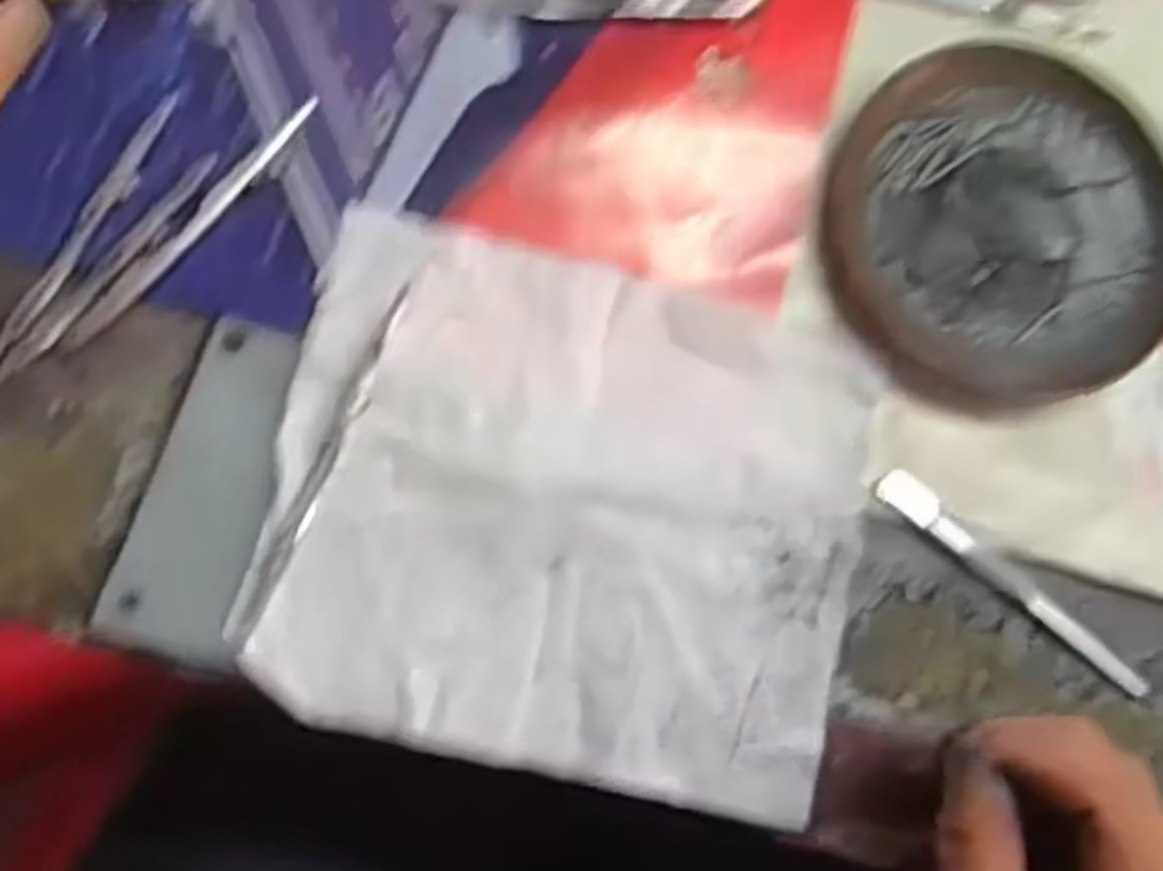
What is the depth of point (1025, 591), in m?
0.362
